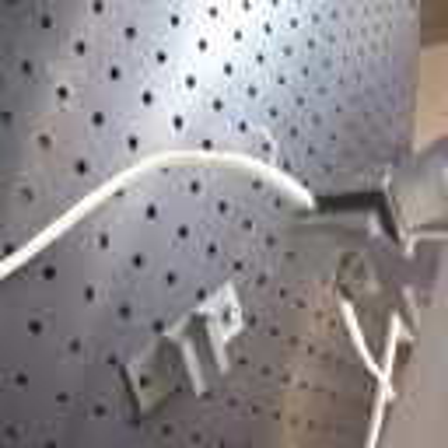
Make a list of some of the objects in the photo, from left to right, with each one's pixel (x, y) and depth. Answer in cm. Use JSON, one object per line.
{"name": "metal bracket", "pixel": [169, 362], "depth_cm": 23.3}
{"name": "metal pegboard", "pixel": [320, 92], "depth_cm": 34.0}

